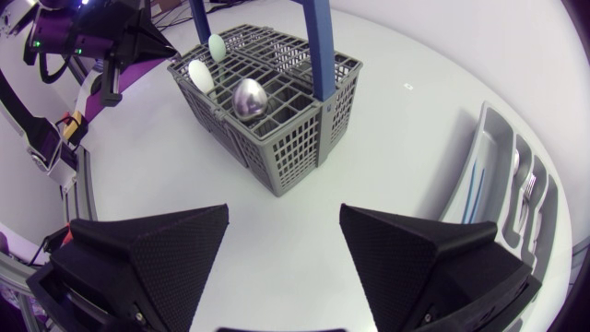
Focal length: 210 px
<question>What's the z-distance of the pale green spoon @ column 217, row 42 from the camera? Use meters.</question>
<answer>0.212</answer>
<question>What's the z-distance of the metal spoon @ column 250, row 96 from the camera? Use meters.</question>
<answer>0.153</answer>
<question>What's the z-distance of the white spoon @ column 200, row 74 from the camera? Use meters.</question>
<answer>0.180</answer>
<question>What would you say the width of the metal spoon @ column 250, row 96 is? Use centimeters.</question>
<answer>2.7</answer>
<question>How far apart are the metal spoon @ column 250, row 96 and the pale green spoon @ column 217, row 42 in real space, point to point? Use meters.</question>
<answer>0.119</answer>
